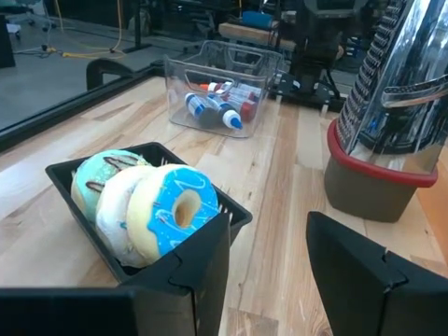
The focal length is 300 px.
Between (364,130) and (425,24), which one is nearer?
(425,24)

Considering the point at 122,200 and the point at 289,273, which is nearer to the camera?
the point at 122,200

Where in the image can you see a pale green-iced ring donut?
(93, 176)

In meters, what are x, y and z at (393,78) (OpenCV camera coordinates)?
(0.164, -0.087, 0.281)

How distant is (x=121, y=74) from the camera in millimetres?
658

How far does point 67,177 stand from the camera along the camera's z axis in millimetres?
279

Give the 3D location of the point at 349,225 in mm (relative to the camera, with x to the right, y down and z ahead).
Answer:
(146, 67, 341)

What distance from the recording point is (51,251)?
26.6 cm

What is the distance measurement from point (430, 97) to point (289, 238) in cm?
19.5

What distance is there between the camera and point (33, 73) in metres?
3.210

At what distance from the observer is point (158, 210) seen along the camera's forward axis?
0.713 ft

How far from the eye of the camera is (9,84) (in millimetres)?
2885

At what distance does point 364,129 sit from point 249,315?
8.49 inches

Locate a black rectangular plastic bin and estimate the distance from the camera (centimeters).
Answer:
(62, 173), 27.8 centimeters

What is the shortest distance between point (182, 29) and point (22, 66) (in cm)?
250.1

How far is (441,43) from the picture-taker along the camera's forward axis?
258mm

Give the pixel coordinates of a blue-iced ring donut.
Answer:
(178, 210)

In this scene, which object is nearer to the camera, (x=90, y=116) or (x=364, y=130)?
(x=364, y=130)

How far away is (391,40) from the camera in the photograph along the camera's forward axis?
27.6 cm

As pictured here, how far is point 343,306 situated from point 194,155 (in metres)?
0.376

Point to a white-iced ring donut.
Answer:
(120, 214)
